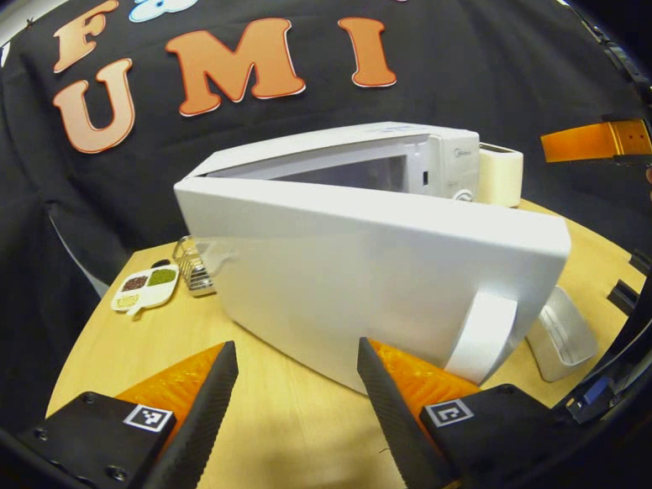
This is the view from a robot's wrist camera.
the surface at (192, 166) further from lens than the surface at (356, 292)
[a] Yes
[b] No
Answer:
a
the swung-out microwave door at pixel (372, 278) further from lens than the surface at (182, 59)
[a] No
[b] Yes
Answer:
a
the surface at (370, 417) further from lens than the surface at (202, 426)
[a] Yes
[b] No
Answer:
a
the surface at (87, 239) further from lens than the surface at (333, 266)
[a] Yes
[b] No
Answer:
a
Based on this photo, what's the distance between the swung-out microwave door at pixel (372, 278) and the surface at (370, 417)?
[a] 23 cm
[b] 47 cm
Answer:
a
